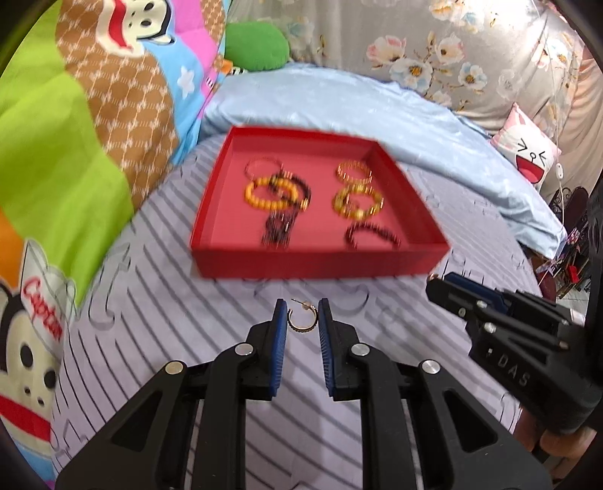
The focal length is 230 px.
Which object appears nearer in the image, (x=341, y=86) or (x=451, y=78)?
(x=341, y=86)

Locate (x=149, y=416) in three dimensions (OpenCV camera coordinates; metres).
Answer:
(-0.048, 0.054, 0.046)

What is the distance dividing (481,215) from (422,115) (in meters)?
0.55

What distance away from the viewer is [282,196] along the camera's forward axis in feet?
0.90

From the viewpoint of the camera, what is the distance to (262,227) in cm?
24.9

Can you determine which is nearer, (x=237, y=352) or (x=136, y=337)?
(x=237, y=352)

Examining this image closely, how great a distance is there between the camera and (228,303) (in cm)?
18.9

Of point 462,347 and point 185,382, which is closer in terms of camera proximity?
point 185,382

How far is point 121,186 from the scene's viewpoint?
20.5 cm

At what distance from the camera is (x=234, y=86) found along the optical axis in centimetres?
51.8

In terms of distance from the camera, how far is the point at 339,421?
0.14 metres

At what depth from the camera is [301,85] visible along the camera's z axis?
600 mm

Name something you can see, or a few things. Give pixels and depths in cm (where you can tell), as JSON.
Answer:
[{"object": "gold hoop earring", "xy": [302, 320]}, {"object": "pink cartoon pillow", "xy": [527, 154]}, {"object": "light blue duvet", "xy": [376, 113], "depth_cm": 52.7}, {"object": "cartoon monkey quilt", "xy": [75, 151]}, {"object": "red tray", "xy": [320, 260], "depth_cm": 18.8}]

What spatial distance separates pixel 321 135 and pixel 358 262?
0.781 feet

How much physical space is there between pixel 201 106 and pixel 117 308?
0.40 meters

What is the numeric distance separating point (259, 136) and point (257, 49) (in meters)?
0.71

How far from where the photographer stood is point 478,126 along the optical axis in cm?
86.4

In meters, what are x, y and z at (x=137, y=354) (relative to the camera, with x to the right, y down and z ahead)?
(-0.135, 0.090, 0.141)
